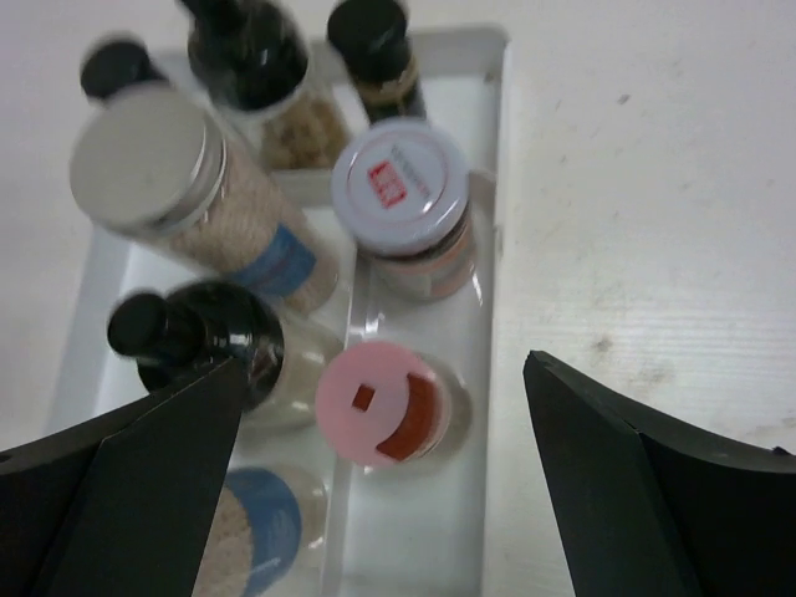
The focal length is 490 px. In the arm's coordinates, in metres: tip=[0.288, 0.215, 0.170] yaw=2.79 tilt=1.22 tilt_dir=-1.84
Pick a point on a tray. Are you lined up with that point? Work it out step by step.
Tray: pixel (404, 525)
Where the gripper would land if lowered vertically: (407, 384)
Gap right in the image: about -0.027 m
Gap up in the image: about -0.059 m
Image right, in the arm's axes = (cos(yaw), sin(yaw)) = (cos(2.79), sin(2.79)) = (-0.939, 0.344)
Image up, in the arm's axes = (-sin(yaw), cos(yaw)) = (-0.344, -0.939)
Move = gap right * image right + gap up * image up = -0.027 * (-0.939, 0.344) + (-0.059) * (-0.344, -0.939) = (0.046, 0.046) m
New position = tip + move = (0.288, 0.215) + (0.046, 0.046) = (0.334, 0.261) m
Length of the move = sqrt(0.046^2 + 0.046^2) = 0.065 m
Lined up (within 0.02 m)? 0.065 >= 0.02, so no
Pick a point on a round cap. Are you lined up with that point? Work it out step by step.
Round cap: pixel (399, 179)
Where the gripper would land if lowered vertically: (407, 384)
Gap right in the image: about -0.003 m
Gap up in the image: about 0.089 m
Image right, in the arm's axes = (cos(yaw), sin(yaw)) = (cos(2.79), sin(2.79)) = (-0.939, 0.344)
Image up, in the arm's axes = (-sin(yaw), cos(yaw)) = (-0.344, -0.939)
Move = gap right * image right + gap up * image up = -0.003 * (-0.939, 0.344) + 0.089 * (-0.344, -0.939) = (-0.028, -0.085) m
New position = tip + move = (0.288, 0.215) + (-0.028, -0.085) = (0.260, 0.130) m
Length of the move = sqrt((-0.028)^2 + (-0.085)^2) = 0.089 m
Lined up (within 0.02 m)? 0.089 >= 0.02, so no
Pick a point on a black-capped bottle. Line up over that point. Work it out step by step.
Black-capped bottle: pixel (366, 30)
Where the gripper would land if lowered vertically: (407, 384)
Gap right in the image: about -0.016 m
Gap up in the image: about 0.168 m
Image right, in the arm's axes = (cos(yaw), sin(yaw)) = (cos(2.79), sin(2.79)) = (-0.939, 0.344)
Image up, in the arm's axes = (-sin(yaw), cos(yaw)) = (-0.344, -0.939)
Move = gap right * image right + gap up * image up = -0.016 * (-0.939, 0.344) + 0.168 * (-0.344, -0.939) = (-0.043, -0.163) m
New position = tip + move = (0.288, 0.215) + (-0.043, -0.163) = (0.245, 0.052) m
Length of the move = sqrt((-0.043)^2 + (-0.163)^2) = 0.169 m
Already lined up (within 0.02 m)? 0.169 >= 0.02, so no
